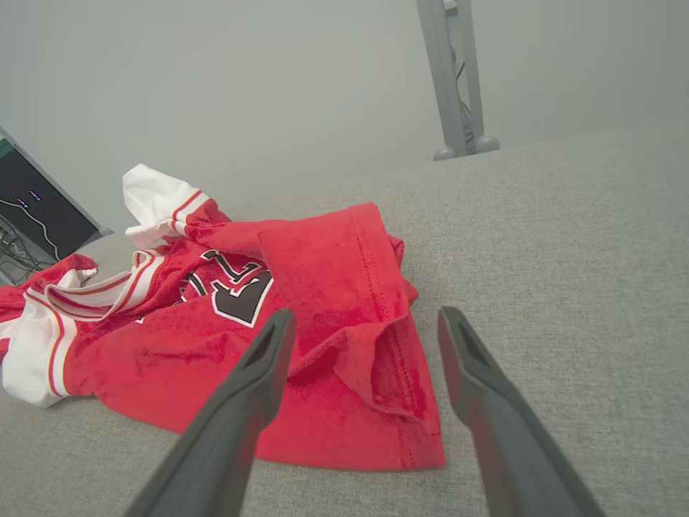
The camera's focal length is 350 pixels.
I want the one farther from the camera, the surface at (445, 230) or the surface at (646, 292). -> The surface at (445, 230), it's more distant.
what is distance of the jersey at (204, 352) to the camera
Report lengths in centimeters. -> About 23.7 centimeters from the camera.
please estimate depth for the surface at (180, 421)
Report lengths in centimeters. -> Somewhere near 21.0 centimeters.
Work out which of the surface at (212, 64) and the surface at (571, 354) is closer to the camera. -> The surface at (571, 354) is nearer.
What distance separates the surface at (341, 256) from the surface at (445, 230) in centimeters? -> Approximately 10.7 centimeters.
